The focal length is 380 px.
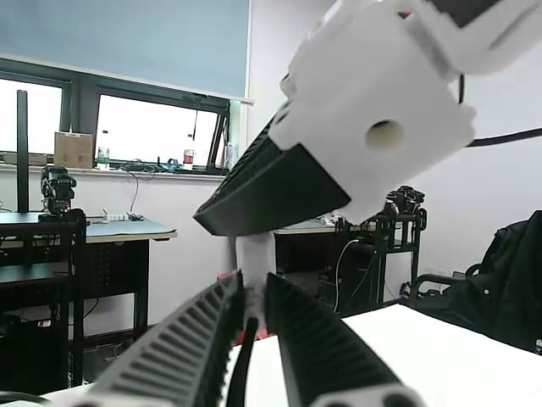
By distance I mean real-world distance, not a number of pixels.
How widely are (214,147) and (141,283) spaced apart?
3.424 ft

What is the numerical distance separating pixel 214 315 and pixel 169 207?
209.0 cm

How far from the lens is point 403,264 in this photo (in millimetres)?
2431

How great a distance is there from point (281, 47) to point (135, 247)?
1.552 metres

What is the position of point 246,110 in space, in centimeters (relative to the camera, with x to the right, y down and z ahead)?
(-11.0, -54.0, 231.6)

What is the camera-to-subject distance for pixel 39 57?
1768 mm

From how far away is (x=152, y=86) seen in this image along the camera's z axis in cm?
205.2

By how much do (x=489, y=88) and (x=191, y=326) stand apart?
2471mm

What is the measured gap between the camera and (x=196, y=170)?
229.6 cm

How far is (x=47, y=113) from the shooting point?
1932mm

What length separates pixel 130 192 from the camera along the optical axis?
202.8cm

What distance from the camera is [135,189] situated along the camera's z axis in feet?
6.684

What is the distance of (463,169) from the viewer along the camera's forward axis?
235.8cm

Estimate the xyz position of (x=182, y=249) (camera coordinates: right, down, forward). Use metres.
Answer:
(-0.464, 0.279, 2.182)

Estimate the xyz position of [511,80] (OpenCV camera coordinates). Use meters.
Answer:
(1.299, -0.628, 2.029)

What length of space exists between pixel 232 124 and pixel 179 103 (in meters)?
0.345

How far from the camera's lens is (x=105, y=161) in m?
2.038

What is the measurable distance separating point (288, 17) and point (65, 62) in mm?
1320
